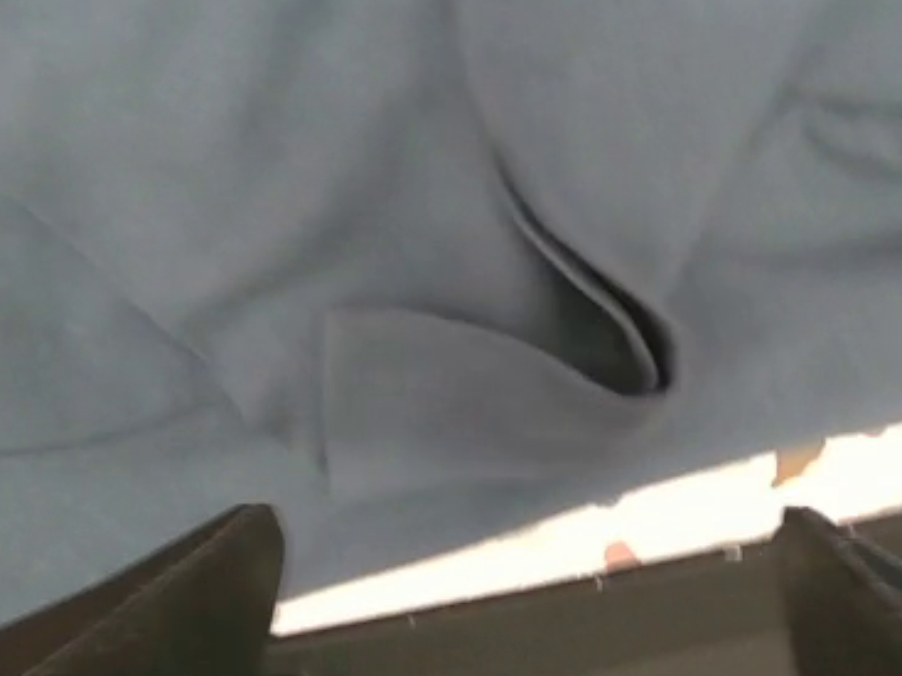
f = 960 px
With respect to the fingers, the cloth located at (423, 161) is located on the left.
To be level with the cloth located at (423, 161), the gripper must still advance 9.0 cm.
